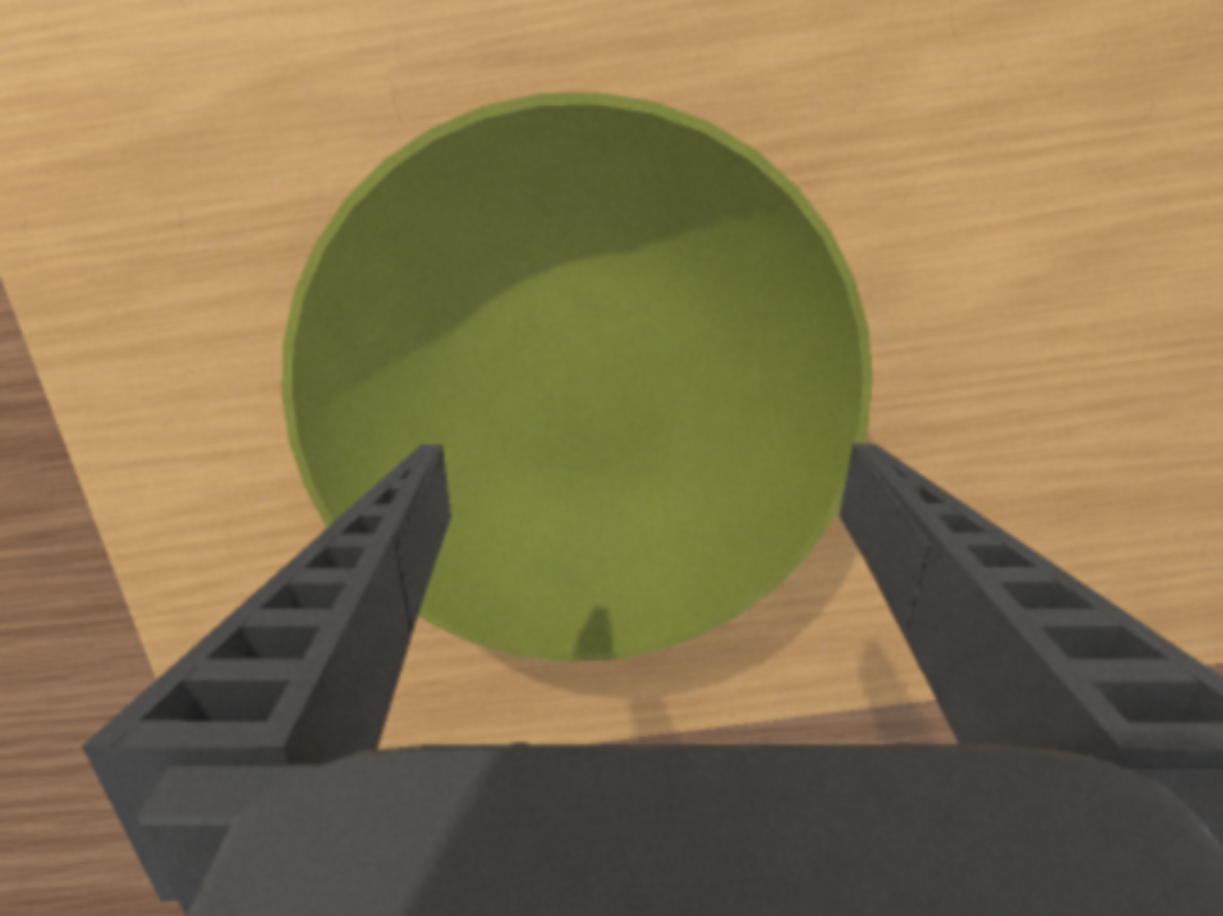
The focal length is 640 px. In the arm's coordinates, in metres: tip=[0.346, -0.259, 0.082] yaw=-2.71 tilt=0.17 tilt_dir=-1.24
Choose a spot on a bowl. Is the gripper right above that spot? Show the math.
Bowl: at (585, 369)
Where the gripper would land: (619, 369)
Gap right in the picture ≈ -0.012 m
Gap up in the picture ≈ 0.000 m
Picture right, in the arm's axes = (cos(yaw), sin(yaw)) = (cos(-2.71), sin(-2.71)) = (-0.908, -0.418)
Picture up, in the arm's axes = (-sin(yaw), cos(yaw)) = (0.418, -0.908)
Move = gap right · picture right + gap up · picture up = -0.012 · (-0.908, -0.418) + 0.000 · (0.418, -0.908) = (0.011, 0.005) m
Target = tip + move = (0.346, -0.259) + (0.011, 0.005) = (0.357, -0.254) m
Distance to move = √(0.011² + 0.005²) = 0.012 m
Lined up (within 0.02 m)? 0.012 < 0.02, so yes
